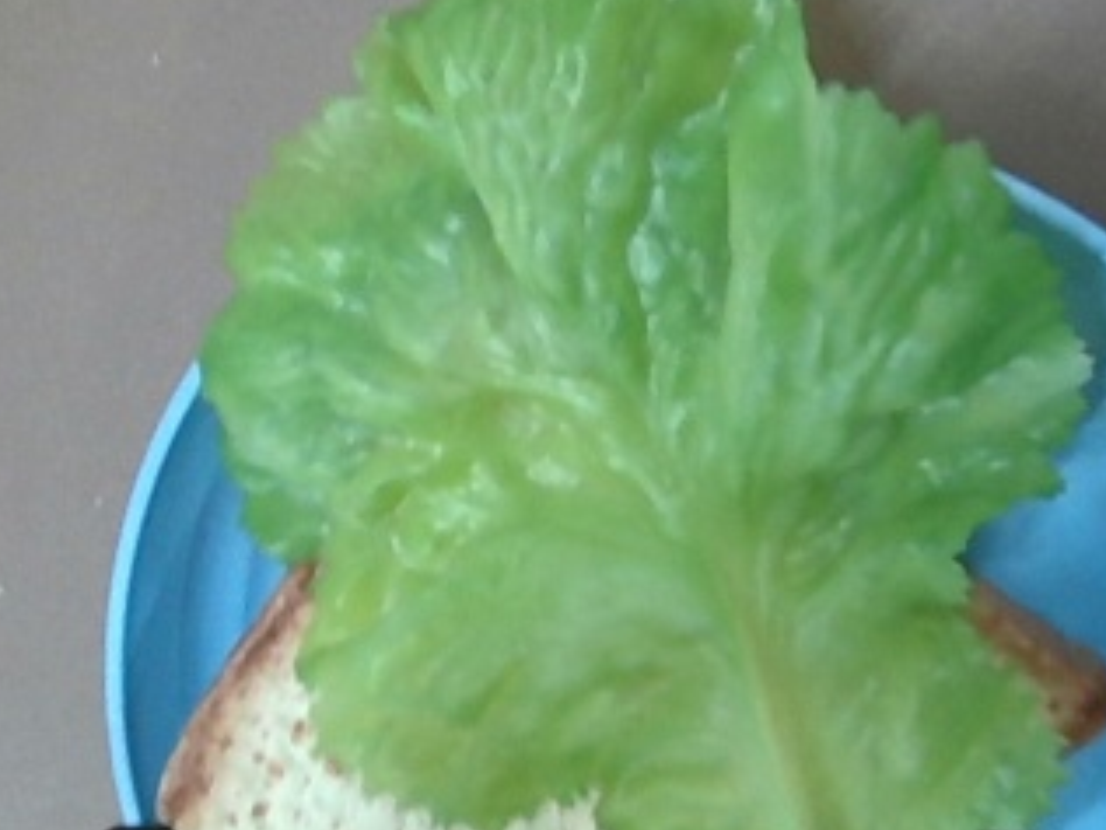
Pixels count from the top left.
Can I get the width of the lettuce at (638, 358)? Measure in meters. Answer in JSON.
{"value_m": 0.117}
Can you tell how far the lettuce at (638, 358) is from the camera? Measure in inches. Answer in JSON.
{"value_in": 6.0}
